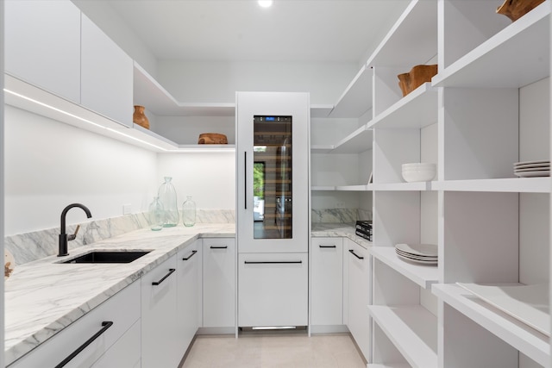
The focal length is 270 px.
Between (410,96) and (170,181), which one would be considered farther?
(170,181)

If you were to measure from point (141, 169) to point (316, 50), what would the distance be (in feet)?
6.95

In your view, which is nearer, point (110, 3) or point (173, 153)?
point (110, 3)

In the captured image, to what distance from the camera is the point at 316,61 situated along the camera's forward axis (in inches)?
117

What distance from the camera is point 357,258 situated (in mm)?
2016

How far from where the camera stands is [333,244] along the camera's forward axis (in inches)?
93.4

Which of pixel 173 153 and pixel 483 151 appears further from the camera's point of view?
pixel 173 153

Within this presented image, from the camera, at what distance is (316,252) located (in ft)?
7.82

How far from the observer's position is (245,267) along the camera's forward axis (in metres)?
2.38

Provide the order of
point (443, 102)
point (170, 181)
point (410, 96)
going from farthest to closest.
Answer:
point (170, 181), point (410, 96), point (443, 102)

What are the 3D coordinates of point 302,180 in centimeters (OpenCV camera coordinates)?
(24, -3, 241)

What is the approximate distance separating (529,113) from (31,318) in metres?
1.76

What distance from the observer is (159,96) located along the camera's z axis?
2332 millimetres

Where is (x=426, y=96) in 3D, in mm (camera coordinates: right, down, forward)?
(629, -364, 1121)

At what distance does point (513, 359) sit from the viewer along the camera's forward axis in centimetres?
99

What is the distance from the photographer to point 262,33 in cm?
247

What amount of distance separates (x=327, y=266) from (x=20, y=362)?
6.73 ft

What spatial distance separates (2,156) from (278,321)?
7.60 ft

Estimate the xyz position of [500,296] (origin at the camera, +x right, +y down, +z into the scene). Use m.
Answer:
(0.70, 0.35, 0.84)

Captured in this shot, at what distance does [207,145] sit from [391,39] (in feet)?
5.94

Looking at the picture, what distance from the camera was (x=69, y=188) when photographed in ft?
5.59

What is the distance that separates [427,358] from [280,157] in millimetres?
1741

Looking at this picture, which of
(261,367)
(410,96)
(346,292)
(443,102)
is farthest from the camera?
(346,292)
